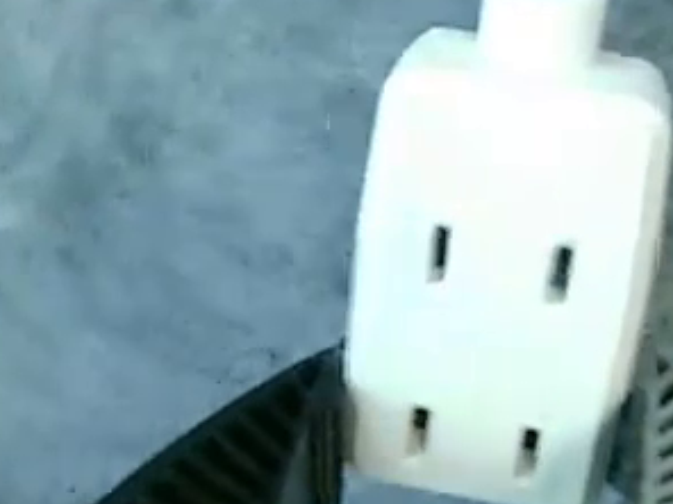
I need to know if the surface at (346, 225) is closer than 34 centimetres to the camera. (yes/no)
yes

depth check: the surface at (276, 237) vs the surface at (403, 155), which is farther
the surface at (276, 237)

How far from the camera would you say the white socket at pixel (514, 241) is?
~11.1 centimetres

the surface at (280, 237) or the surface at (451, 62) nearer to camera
the surface at (451, 62)

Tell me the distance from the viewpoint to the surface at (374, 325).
~12.0 centimetres

